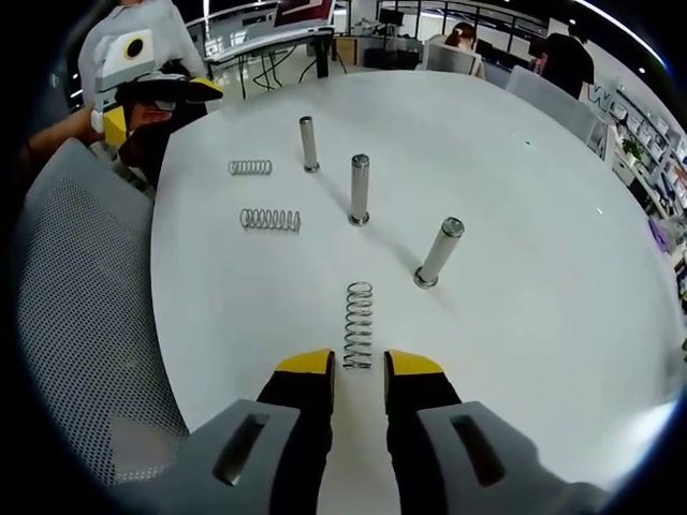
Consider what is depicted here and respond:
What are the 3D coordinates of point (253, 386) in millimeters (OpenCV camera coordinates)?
(-61, 83, 112)

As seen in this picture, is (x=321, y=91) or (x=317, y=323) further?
(x=321, y=91)

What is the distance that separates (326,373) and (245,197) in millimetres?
186

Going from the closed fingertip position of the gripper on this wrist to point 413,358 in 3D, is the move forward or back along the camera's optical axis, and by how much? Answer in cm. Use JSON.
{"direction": "back", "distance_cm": 2.8}

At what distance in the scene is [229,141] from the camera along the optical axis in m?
0.281

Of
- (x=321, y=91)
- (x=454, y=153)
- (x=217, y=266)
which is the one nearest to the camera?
(x=217, y=266)

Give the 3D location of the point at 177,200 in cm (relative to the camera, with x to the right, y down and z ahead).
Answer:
(-21.3, -6.4, 21.1)

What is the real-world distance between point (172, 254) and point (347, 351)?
0.598 feet

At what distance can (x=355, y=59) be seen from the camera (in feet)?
12.131

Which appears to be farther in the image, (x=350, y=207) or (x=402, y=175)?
(x=402, y=175)

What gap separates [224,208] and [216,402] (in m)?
0.173

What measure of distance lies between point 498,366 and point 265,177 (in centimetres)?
26.9

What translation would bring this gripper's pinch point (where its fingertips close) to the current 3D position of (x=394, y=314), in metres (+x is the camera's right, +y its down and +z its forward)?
(0.023, -0.022, 0.015)

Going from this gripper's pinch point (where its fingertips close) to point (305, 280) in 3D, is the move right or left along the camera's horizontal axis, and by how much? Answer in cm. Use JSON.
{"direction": "left", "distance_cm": 3.7}

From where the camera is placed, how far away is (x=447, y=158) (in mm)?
244

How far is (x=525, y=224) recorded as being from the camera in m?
0.187

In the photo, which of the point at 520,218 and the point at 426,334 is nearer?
the point at 426,334

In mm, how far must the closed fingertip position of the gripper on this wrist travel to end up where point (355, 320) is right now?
23

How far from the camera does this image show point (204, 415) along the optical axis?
0.096 meters

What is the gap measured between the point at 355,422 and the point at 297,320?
7.4 cm

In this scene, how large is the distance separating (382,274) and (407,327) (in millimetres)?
42

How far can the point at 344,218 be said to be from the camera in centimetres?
18.6

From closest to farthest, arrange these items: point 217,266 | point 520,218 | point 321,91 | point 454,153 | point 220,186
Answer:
point 217,266 < point 520,218 < point 220,186 < point 454,153 < point 321,91

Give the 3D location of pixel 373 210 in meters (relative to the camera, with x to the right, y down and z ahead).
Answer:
(0.017, -0.035, 0.191)

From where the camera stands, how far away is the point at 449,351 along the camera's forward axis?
0.412 ft

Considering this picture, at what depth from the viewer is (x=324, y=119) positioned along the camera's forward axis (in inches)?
11.91

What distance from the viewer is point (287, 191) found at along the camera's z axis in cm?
20.7
